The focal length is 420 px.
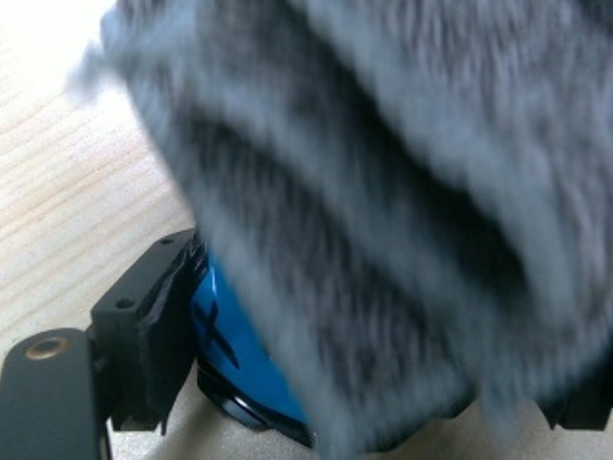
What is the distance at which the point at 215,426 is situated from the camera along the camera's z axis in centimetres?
9.4

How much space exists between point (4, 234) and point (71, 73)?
0.220 ft

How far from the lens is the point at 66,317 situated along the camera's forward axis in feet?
0.347

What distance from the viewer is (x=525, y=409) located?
88 mm

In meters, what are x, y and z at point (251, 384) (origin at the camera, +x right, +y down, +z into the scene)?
(-0.010, 0.027, 0.073)

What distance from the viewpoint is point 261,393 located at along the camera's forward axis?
7.3 centimetres

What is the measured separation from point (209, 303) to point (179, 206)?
0.056 m

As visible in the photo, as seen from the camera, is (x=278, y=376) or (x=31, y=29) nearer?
(x=278, y=376)

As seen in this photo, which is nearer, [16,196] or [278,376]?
[278,376]

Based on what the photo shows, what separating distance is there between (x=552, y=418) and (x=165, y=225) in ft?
0.334

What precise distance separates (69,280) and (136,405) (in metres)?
0.059

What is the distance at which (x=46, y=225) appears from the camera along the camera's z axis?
119 millimetres

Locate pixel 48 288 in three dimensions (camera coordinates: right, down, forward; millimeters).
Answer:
(-69, 16, 110)

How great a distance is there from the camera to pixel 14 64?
0.152 meters

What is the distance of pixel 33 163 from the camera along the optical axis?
130 millimetres

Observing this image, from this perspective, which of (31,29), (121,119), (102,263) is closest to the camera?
(102,263)

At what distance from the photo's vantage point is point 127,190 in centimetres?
12.5

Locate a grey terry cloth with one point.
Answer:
(414, 192)
